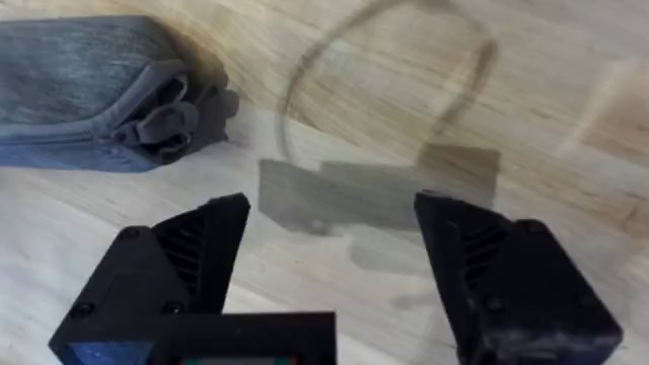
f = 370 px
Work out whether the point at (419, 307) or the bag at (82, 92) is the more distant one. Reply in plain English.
The point at (419, 307) is the more distant one.
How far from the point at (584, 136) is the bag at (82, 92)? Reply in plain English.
The distance is about 24.6 centimeters.
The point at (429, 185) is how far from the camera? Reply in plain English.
About 21.0 centimeters from the camera.
